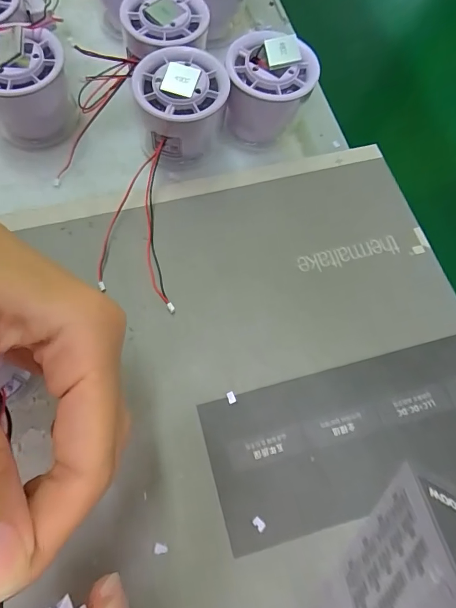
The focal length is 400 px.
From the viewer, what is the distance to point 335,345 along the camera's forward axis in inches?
9.46

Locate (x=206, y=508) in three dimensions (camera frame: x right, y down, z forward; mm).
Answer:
(-12, 100, 211)

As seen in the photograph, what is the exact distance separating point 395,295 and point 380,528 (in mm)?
123

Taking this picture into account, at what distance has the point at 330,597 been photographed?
0.678 feet

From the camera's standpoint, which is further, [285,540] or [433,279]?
[433,279]

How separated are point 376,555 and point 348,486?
0.099 ft

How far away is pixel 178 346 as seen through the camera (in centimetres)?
22.9

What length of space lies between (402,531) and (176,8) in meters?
0.323

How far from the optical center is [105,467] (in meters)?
0.114

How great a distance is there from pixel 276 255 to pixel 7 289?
0.577 feet

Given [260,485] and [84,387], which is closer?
[84,387]

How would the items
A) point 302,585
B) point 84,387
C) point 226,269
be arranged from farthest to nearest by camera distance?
point 226,269, point 302,585, point 84,387

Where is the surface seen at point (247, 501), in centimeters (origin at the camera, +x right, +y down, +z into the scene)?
(0.9, 9.7, 21.4)

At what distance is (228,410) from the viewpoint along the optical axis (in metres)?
0.225

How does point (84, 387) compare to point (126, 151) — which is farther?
point (126, 151)

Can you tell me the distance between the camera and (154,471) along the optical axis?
0.693ft

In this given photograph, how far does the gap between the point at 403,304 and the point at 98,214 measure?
0.644 feet

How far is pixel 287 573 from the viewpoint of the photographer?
0.680ft

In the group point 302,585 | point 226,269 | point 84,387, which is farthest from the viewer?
point 226,269

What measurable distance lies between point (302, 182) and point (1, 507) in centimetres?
24.1

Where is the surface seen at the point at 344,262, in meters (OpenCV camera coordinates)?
(0.072, -0.027, 0.256)

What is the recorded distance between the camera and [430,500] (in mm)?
223

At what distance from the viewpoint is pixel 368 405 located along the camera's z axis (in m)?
0.232
